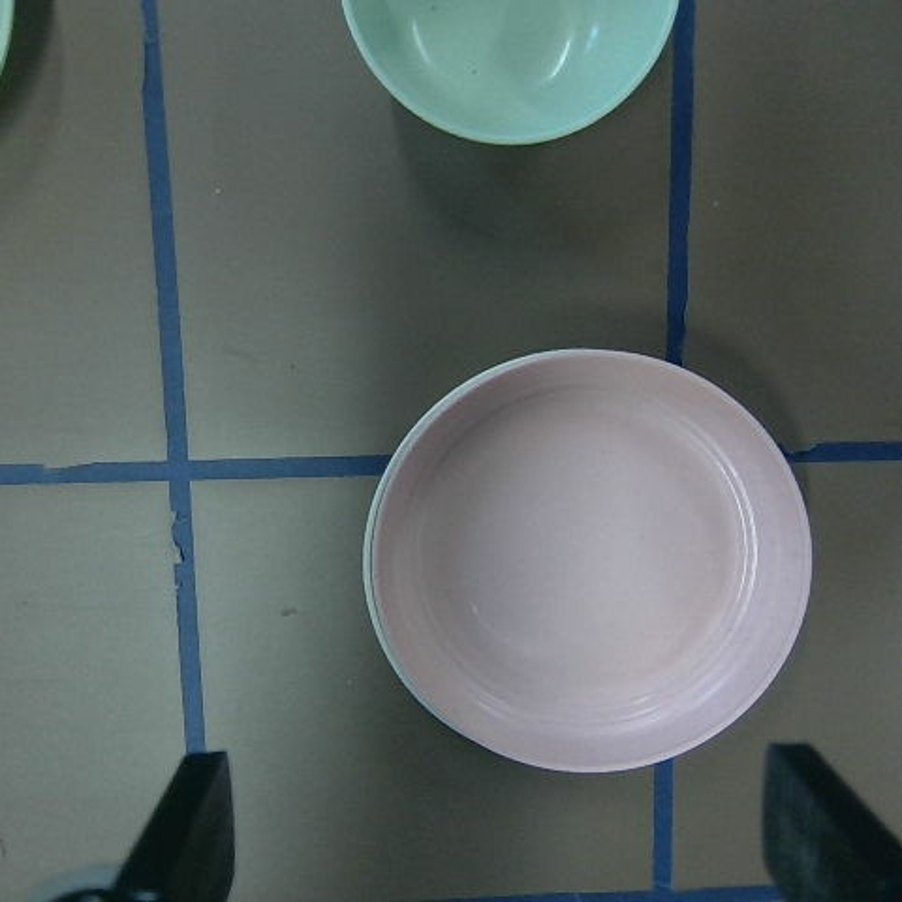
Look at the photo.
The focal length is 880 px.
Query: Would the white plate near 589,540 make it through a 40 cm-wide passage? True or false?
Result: true
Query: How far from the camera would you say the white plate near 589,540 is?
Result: 43.8 cm
